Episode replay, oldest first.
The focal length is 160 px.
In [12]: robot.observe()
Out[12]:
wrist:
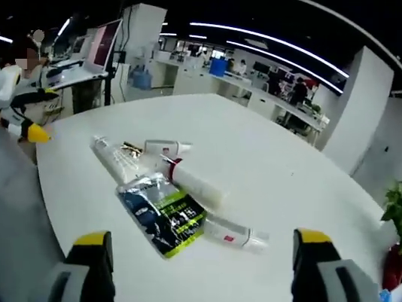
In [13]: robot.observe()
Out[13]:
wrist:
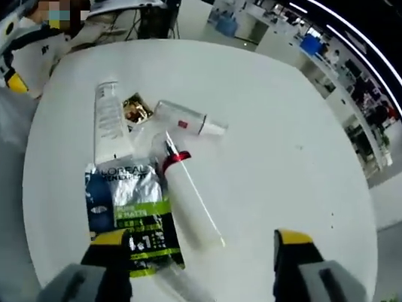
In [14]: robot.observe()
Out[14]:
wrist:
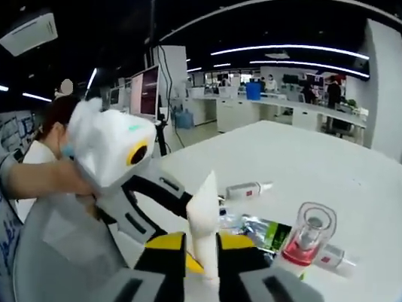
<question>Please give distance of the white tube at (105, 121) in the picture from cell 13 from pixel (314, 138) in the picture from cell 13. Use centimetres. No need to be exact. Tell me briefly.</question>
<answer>About 52 centimeters apart.</answer>
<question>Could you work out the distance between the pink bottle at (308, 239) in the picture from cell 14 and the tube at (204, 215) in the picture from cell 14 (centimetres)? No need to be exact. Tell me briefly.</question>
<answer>Roughly 9 centimeters in a straight line.</answer>
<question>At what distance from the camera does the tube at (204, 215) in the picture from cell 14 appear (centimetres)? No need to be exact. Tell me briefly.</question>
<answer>Looks like 11 centimeters.</answer>
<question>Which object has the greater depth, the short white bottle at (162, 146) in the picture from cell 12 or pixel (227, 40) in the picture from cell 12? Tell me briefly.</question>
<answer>Pixel (227, 40) in the picture from cell 12 is further.</answer>
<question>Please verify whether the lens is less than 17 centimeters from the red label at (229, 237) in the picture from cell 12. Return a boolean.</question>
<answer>false</answer>
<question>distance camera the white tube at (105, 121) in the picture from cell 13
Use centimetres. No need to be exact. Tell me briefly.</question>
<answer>Roughly 20 centimeters from the viewpoint.</answer>
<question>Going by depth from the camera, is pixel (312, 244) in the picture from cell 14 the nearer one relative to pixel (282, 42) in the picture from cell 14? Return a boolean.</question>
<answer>true</answer>
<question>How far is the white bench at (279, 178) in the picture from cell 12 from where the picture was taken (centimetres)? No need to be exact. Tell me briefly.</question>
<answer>Roughly 44 centimeters from the viewpoint.</answer>
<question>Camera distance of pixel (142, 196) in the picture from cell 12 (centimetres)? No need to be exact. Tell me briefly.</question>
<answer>It's about 27 centimeters away.</answer>
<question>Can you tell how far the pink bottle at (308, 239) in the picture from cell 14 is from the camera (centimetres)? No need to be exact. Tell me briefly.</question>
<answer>The pink bottle at (308, 239) in the picture from cell 14 sits about 9 centimeters away.</answer>
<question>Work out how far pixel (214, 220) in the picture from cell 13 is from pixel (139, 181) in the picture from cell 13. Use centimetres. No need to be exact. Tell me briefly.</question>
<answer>Close to 12 centimeters.</answer>
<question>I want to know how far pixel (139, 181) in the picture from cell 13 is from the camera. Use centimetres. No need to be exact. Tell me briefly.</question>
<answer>Estimated at 20 centimeters.</answer>
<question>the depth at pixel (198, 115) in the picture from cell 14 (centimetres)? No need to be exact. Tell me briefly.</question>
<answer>Its depth is about 374 centimeters.</answer>
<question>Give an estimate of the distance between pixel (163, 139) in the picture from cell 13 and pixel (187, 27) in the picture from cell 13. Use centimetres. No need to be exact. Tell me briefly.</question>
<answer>My estimate is 187 centimeters.</answer>
